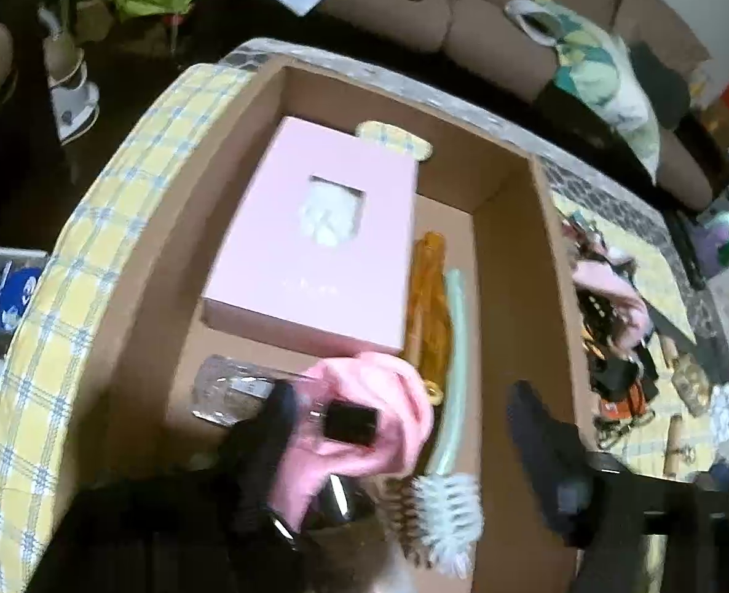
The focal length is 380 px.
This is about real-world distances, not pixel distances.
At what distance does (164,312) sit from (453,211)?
26.9cm

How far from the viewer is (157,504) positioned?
2.42 inches

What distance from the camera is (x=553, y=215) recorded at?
0.814 ft

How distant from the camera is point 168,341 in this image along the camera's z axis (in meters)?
0.180

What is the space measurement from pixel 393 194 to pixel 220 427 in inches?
7.77

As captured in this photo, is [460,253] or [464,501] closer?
[464,501]

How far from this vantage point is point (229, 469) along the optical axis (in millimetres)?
74

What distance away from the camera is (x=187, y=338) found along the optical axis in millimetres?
216

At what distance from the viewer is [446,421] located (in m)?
0.221

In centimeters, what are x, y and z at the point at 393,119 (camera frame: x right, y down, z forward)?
(2.0, -14.0, 27.7)

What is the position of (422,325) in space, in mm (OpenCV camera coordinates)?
(38, 19, 249)

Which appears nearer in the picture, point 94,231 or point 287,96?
point 94,231

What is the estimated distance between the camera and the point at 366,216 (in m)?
0.255

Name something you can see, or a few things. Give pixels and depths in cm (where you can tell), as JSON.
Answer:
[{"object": "cardboard box", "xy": [551, 286], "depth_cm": 22.1}, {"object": "small dark-capped bottle", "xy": [350, 422], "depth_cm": 17.5}, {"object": "clear bottle", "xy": [233, 394]}, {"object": "pale cylinder", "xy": [374, 587], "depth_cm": 14.3}, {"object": "white-bristled brush", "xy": [447, 513], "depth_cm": 17.8}, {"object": "pink tissue box", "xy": [319, 237], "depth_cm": 23.9}]

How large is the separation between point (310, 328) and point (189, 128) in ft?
0.764

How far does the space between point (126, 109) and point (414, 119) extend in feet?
3.077

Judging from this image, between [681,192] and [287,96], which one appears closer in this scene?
[287,96]

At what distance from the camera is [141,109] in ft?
2.635
